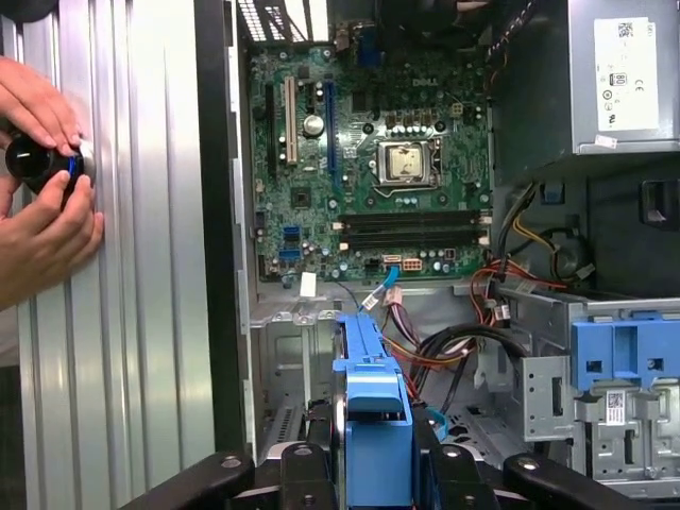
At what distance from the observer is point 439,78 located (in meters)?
0.43

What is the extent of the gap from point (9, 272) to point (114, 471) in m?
0.24

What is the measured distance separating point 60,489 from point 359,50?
57.3 centimetres

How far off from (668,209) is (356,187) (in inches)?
10.31

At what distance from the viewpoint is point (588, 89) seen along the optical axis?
29.3cm

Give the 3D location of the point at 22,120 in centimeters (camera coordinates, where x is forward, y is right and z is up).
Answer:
(38.6, -29.5, 13.0)

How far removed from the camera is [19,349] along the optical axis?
45.7 centimetres

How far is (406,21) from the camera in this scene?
1.093ft

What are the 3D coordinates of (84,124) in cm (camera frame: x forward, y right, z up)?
(45.1, -27.7, 14.7)

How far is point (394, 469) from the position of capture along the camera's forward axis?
12.8 cm

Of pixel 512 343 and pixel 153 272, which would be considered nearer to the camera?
pixel 512 343

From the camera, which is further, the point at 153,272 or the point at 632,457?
the point at 153,272

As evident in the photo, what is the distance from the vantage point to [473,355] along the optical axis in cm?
45.1

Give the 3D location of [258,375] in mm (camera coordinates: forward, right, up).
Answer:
(415, -80, -114)

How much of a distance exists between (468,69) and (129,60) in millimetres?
362

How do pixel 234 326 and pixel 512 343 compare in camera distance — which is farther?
pixel 512 343

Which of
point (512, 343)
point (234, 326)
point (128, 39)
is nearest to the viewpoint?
point (234, 326)

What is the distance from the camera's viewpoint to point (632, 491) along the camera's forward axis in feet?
0.98

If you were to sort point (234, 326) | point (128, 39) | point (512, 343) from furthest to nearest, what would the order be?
1. point (128, 39)
2. point (512, 343)
3. point (234, 326)

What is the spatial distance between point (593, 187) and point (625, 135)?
15.4cm

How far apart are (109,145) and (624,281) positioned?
21.17 inches

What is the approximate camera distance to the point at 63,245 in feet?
1.37

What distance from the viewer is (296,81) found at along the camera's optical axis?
0.43 m
